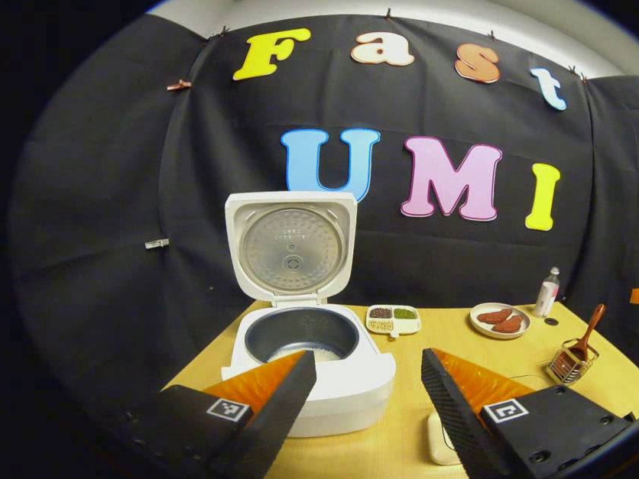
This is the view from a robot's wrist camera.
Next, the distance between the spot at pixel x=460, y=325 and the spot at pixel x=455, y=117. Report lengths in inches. Around 31.0 inches
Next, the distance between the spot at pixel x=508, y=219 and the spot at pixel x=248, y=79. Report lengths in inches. Around 45.2 inches
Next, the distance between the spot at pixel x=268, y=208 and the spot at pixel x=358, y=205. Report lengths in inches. Around 16.5 inches
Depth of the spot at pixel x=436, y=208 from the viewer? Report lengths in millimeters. Around 730 millimeters
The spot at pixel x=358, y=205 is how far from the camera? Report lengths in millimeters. Around 782 millimeters
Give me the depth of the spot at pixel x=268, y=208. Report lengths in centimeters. Around 43.0 centimeters
